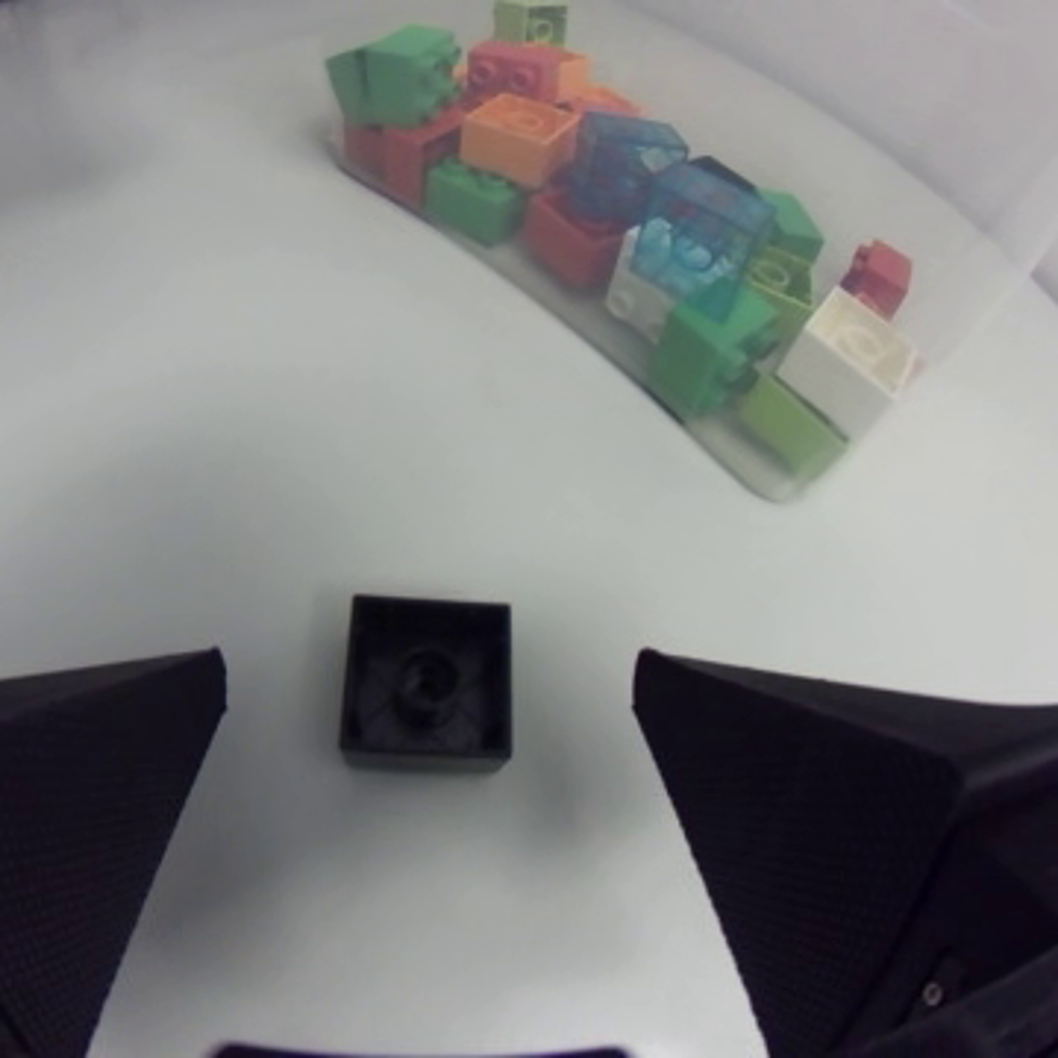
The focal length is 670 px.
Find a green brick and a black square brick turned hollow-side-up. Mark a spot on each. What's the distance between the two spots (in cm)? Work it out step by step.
Green brick: pixel (474, 201), depth ≈ 20.7 cm
Black square brick turned hollow-side-up: pixel (427, 648), depth ≈ 12.6 cm
Gap across the image ≈ 12.8 cm
Depth gap = 20.7 - 12.6 = 8.1 cm
Total distance = sqrt(gap across the image^2 + depth gap^2) = sqrt(12.8^2 + 8.1^2) = 15.1 cm
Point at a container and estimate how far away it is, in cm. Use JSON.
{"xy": [774, 177], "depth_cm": 11.6}
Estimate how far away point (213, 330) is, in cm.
20.2
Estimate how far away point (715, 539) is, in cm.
17.1
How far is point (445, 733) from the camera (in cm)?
12.4
